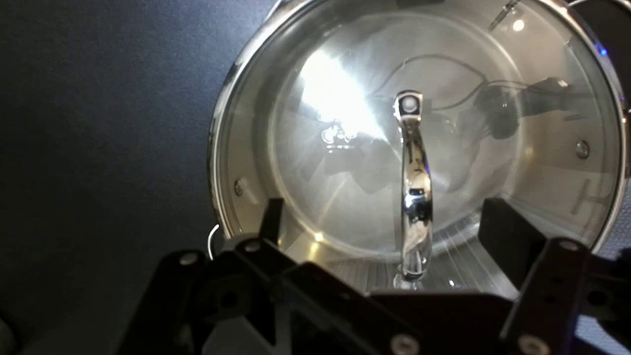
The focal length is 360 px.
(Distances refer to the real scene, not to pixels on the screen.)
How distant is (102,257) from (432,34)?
399 millimetres

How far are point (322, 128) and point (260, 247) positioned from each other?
233 millimetres

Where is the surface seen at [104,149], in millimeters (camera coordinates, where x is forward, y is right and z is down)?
(359, -212, -29)

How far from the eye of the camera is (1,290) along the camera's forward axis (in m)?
0.424

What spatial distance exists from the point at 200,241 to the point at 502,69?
323 mm

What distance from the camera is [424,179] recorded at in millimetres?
179

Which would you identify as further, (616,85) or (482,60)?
(482,60)

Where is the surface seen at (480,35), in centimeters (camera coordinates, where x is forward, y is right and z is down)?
(28.4, 12.8, -11.3)

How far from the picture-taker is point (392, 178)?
0.343 metres

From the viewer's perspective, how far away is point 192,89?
0.336m

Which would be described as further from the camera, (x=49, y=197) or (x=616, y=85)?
(x=49, y=197)

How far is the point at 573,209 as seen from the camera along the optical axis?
0.253 metres

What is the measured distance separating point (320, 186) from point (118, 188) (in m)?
0.206

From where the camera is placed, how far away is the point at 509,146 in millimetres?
315

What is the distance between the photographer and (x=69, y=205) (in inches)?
15.00

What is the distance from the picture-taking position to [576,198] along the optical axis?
0.824ft

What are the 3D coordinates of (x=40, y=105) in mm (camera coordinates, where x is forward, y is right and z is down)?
(354, -270, -72)

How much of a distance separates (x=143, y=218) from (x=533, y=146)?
1.227 ft

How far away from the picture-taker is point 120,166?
0.363m

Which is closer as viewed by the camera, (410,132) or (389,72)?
(410,132)

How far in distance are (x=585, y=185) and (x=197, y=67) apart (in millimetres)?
321
